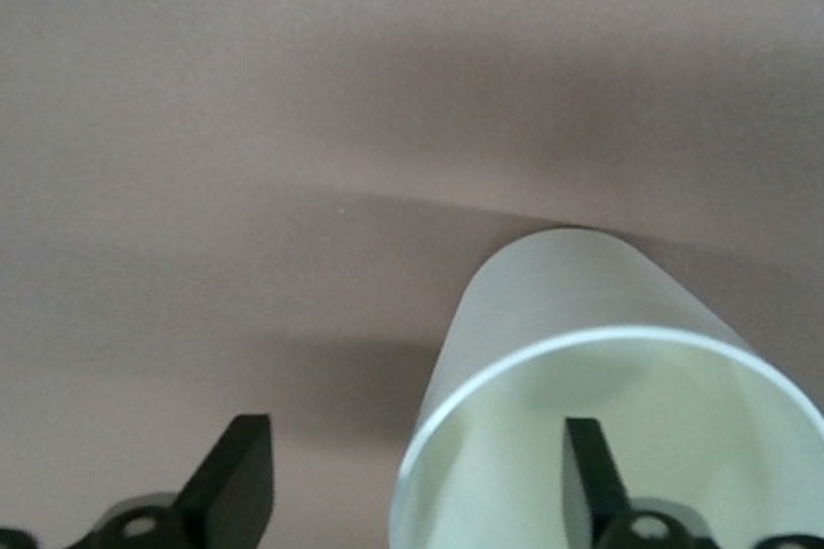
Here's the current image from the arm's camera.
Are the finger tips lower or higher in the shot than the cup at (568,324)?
Lower

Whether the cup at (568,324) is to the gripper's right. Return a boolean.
True

